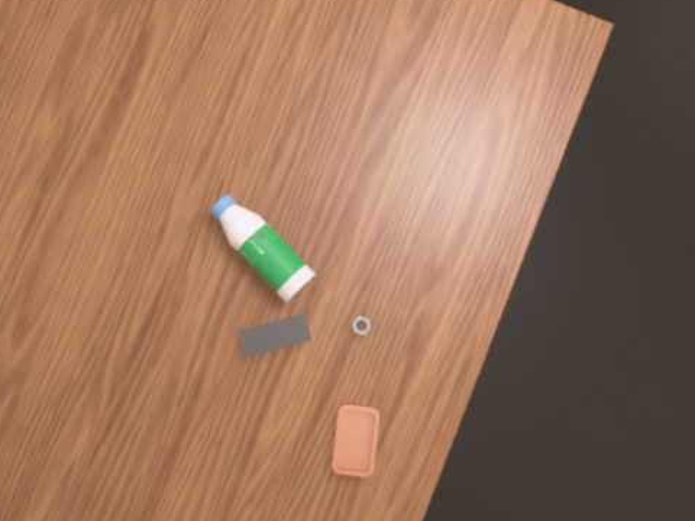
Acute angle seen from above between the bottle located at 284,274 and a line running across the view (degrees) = 46
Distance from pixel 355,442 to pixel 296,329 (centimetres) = 14.5
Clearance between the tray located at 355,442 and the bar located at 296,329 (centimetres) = 8.2
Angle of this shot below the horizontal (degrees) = 88
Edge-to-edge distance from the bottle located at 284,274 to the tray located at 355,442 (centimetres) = 13.4
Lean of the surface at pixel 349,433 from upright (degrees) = 89
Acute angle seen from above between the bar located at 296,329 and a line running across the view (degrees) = 15
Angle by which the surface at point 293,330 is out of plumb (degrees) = 90
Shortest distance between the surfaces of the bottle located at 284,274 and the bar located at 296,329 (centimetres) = 1.9
